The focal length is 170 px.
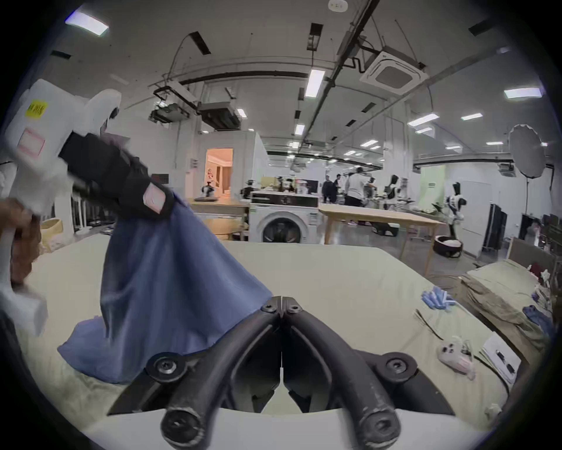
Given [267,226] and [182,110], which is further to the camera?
[182,110]

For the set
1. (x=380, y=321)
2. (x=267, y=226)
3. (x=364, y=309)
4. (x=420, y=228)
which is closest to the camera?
(x=380, y=321)

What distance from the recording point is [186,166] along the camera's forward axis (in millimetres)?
5141

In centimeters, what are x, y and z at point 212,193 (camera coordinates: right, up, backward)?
(-151.4, 70.0, -344.9)

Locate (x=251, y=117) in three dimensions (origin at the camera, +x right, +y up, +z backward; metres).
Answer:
(-1.537, 5.617, -7.439)

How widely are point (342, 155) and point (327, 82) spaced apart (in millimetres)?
5062

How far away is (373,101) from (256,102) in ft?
17.154

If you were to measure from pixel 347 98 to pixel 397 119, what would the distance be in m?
2.244

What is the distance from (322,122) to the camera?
25.358 feet

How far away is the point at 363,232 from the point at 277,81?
6129 mm

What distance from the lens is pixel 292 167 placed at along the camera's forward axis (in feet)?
25.876

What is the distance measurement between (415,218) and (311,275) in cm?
170.9

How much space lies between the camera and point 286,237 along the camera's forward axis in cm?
150.9

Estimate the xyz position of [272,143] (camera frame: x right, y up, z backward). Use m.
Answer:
(-0.423, 4.230, -8.031)

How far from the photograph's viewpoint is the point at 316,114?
16.135 ft

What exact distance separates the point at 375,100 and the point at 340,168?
3.695m

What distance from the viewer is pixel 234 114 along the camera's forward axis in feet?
15.985

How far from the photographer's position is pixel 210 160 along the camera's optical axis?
20.192 feet

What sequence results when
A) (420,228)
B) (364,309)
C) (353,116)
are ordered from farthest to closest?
(353,116)
(420,228)
(364,309)

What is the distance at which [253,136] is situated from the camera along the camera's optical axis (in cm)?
570.1

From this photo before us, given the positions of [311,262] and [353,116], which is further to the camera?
[353,116]

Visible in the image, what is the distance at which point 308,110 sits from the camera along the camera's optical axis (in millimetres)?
7030
